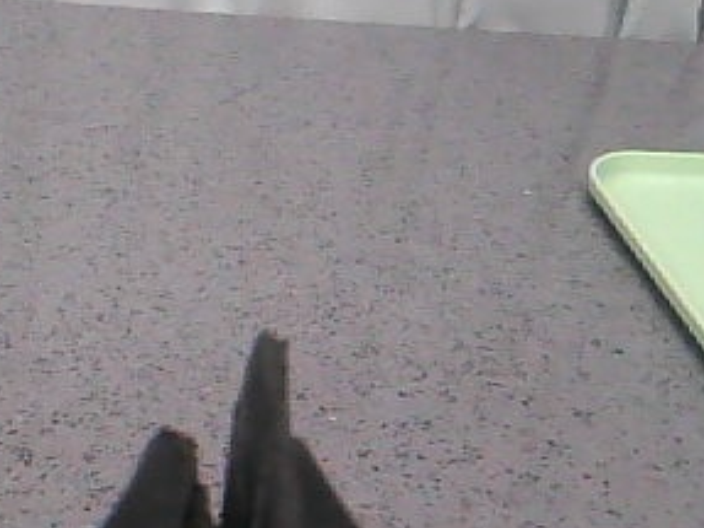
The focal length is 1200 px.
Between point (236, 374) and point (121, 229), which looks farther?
point (121, 229)

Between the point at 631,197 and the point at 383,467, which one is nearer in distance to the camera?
the point at 383,467

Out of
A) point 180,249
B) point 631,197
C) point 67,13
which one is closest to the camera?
point 180,249

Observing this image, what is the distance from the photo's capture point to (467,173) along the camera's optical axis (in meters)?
0.606

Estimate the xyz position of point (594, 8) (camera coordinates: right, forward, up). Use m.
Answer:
(0.159, 0.813, 0.169)

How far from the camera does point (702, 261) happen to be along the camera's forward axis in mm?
548

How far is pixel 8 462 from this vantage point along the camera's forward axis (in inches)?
14.76

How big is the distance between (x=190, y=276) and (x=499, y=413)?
0.137m

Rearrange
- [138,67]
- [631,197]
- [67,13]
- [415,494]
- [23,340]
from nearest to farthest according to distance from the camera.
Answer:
[415,494] < [23,340] < [631,197] < [138,67] < [67,13]

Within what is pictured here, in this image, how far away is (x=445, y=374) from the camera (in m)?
0.450

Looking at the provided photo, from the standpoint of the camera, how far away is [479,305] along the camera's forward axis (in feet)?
1.631

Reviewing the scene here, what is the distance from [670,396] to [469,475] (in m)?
0.098

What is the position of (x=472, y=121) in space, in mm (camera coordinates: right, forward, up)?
(65, 667, 78)

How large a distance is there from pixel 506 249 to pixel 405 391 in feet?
0.415

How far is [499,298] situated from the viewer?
1.651 ft

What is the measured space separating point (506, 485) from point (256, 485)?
0.301 m

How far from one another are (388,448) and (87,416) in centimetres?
10.2

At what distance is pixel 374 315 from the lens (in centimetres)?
47.9

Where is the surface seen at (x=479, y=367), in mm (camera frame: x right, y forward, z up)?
(47, 458, -39)

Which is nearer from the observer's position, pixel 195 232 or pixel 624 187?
pixel 195 232

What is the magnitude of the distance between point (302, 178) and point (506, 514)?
23.5cm

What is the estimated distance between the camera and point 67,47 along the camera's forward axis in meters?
0.685

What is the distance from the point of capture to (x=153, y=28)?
2.397 feet
